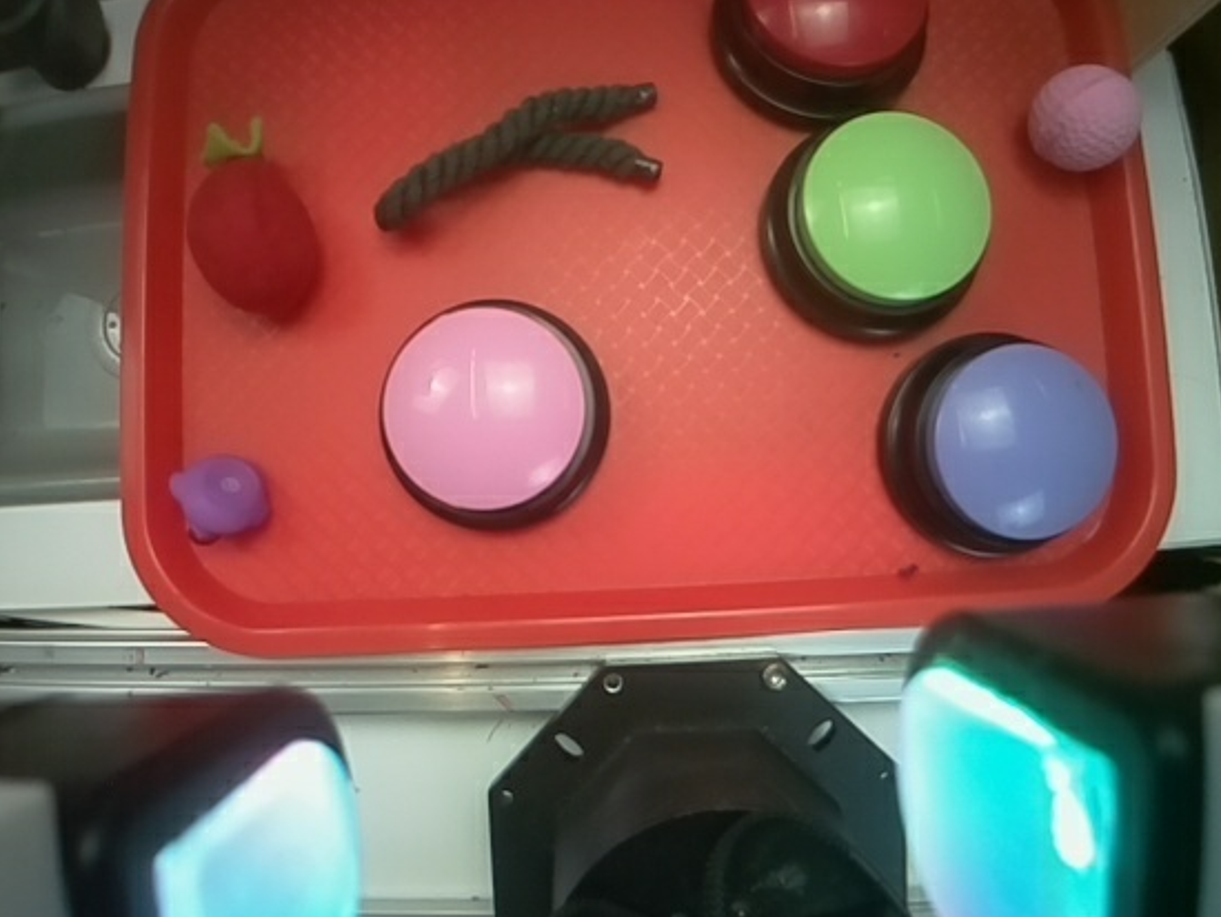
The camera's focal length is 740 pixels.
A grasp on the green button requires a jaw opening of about 72 millimetres.
